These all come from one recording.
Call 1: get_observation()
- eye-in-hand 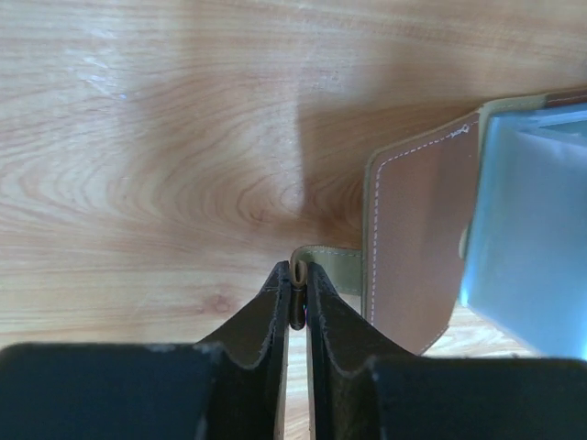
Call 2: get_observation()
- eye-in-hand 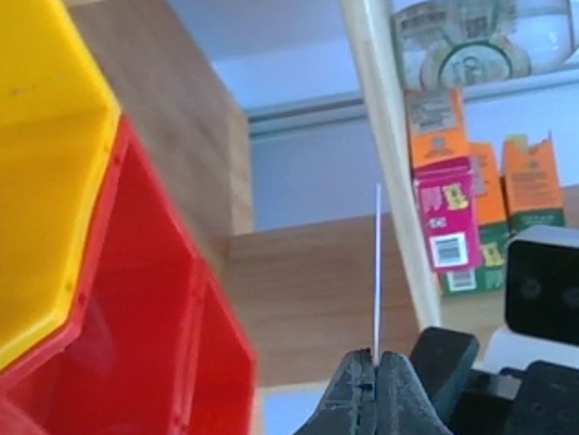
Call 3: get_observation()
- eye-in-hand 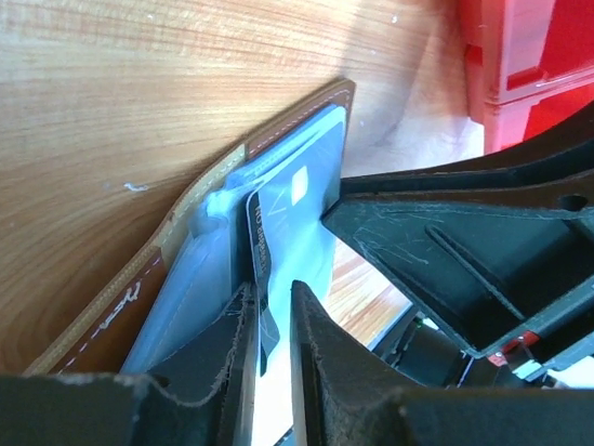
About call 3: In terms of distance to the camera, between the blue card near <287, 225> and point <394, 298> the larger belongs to point <394, 298>.
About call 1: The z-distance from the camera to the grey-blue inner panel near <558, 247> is 14.5 cm.
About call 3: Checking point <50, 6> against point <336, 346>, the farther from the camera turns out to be point <336, 346>.
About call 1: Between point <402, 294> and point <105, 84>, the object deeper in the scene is point <402, 294>.
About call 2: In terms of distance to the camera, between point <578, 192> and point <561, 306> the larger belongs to point <578, 192>.
